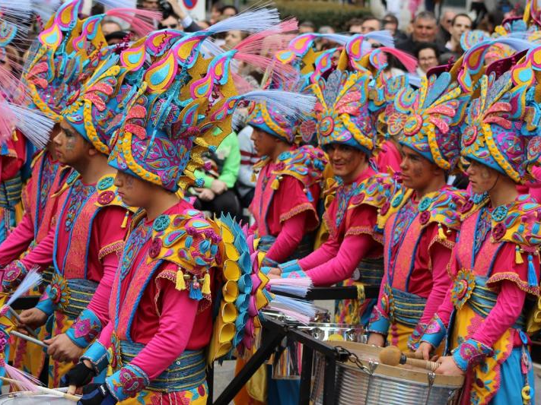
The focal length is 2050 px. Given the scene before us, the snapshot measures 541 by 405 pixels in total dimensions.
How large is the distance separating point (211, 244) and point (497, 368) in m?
1.82

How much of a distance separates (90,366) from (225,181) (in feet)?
37.5

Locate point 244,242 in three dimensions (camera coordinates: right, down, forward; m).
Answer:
(-0.11, 0.18, 8.96)

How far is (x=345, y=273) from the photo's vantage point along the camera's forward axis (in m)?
11.9

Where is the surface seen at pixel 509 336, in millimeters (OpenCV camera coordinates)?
(1127, 632, 9659)

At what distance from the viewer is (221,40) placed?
72.8ft

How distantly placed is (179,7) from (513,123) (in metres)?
8.41

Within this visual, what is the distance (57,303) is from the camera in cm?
1108

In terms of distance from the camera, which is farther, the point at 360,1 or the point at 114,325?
the point at 360,1

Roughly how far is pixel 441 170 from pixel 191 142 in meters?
2.49

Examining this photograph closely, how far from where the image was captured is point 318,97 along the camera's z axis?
1312 cm

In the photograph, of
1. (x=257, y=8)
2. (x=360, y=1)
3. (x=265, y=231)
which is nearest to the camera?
(x=257, y=8)

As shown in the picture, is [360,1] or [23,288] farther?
[360,1]

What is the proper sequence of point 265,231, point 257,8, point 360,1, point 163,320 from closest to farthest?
point 163,320 → point 257,8 → point 265,231 → point 360,1

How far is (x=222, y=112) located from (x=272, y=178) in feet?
15.8

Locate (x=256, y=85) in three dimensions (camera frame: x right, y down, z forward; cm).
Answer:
(-11, -91, 1598)

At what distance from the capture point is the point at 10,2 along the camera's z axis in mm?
8357

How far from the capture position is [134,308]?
866cm

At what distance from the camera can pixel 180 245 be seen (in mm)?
8437

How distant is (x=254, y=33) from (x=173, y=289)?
1910 millimetres

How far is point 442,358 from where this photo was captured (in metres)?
9.38

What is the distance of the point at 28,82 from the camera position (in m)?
11.9
